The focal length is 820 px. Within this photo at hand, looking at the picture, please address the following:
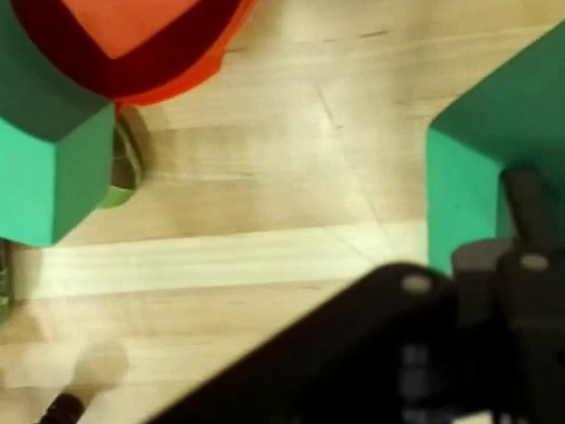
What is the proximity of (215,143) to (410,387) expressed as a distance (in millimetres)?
256

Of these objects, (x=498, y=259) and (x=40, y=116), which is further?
(x=40, y=116)

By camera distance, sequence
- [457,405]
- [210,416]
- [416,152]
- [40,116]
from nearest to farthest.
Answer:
[210,416] < [457,405] < [40,116] < [416,152]

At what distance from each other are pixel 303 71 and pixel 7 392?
0.255 metres

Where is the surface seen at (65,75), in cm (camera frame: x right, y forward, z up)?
(-6.8, 27.2, 4.4)

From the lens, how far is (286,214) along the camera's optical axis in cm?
37.2

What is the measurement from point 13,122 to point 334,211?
15.6 cm

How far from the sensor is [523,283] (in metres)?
0.118

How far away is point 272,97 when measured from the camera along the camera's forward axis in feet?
1.137

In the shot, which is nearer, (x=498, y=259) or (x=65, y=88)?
(x=498, y=259)

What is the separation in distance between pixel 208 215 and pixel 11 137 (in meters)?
0.148

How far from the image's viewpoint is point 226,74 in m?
0.348

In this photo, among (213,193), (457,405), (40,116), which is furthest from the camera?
(213,193)

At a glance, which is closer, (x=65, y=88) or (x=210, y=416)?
(x=210, y=416)

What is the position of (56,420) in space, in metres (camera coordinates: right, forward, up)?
(-0.110, 0.444, -0.103)

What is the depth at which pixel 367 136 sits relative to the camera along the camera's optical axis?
0.342 m

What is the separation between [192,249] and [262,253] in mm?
34

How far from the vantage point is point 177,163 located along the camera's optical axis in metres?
0.376

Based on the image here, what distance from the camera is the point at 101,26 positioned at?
0.262 metres

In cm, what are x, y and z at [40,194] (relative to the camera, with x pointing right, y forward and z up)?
(-6.8, 25.1, 0.6)

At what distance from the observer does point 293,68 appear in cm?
33.7

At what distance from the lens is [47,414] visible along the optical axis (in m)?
0.445

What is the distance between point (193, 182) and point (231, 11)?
0.437ft
